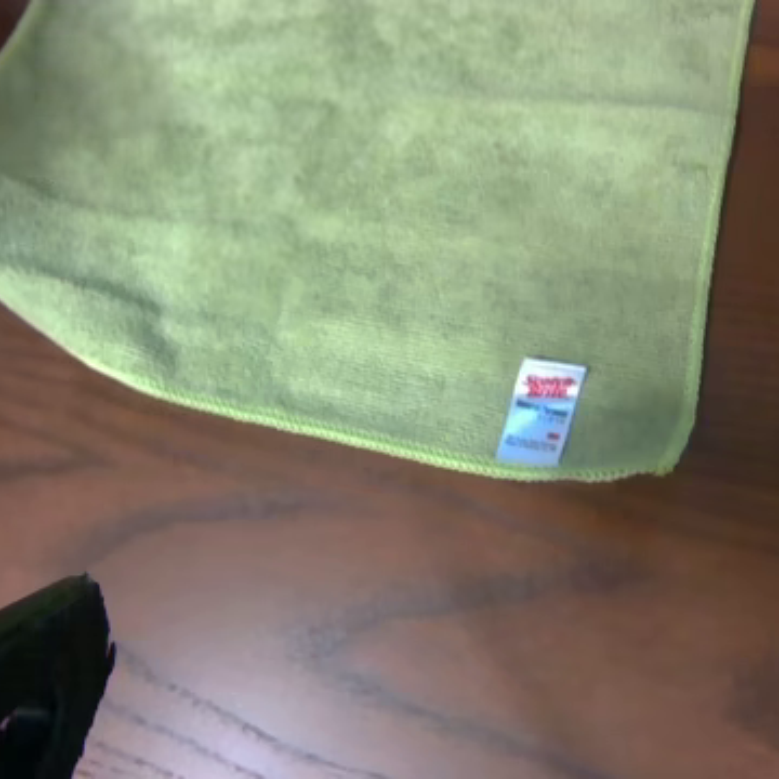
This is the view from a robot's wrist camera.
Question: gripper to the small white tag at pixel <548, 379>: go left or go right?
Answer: Right.

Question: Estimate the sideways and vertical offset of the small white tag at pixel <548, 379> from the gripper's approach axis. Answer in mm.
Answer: Right 34 millimeters, down 25 millimeters.

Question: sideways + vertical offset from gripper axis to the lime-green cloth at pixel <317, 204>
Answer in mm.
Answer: Left 49 millimeters, up 23 millimeters.

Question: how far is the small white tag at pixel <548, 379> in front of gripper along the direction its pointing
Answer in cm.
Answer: 14.4 centimeters.

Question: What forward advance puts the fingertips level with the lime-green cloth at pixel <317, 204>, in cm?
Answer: 19.9 centimeters.

